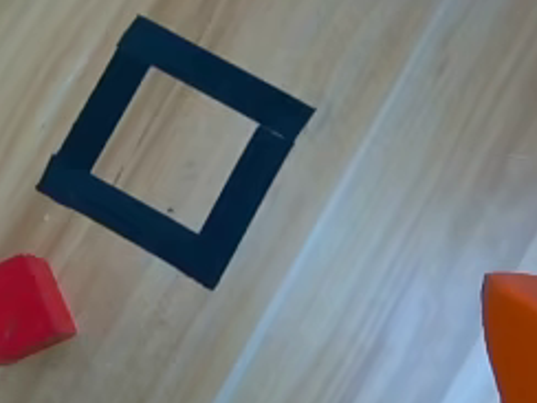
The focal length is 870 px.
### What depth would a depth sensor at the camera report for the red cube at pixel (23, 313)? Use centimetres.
38.9 cm

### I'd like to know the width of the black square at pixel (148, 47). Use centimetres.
10.1 cm

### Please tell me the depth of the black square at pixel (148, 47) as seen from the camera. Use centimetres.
43.6 cm

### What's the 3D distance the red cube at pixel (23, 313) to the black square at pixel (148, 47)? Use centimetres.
15.0 cm

